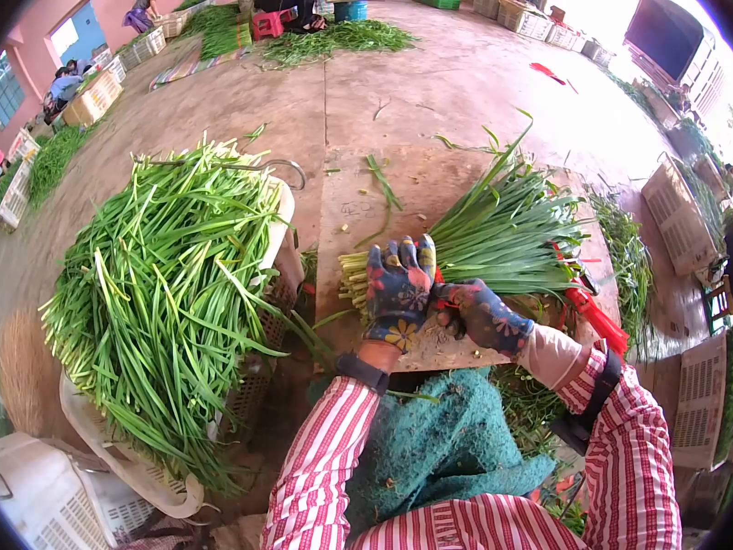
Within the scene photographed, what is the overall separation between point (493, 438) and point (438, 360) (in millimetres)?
154

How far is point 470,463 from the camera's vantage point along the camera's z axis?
0.326 metres

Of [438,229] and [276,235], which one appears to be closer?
[438,229]

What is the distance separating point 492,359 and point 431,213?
10.51 inches

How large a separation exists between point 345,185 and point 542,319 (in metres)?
0.424

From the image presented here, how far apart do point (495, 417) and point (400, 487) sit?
17.3cm

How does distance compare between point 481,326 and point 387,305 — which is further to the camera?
point 387,305

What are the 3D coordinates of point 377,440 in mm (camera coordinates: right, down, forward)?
(14, 205, 306)

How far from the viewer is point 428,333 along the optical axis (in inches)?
16.08

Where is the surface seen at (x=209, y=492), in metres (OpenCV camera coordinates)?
(-0.249, 0.346, 0.294)

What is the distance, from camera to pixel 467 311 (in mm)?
306

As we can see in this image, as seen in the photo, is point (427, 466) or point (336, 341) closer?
point (427, 466)

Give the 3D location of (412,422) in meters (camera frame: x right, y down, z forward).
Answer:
(0.061, 0.191, 0.327)

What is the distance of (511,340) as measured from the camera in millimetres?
274

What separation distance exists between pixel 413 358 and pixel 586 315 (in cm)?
34.2

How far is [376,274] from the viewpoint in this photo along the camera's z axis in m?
0.348

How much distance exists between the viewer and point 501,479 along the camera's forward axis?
0.294 meters

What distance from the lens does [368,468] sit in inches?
11.78

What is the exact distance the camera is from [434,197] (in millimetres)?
490

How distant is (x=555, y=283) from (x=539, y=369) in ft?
0.668

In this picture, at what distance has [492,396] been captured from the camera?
14.47 inches
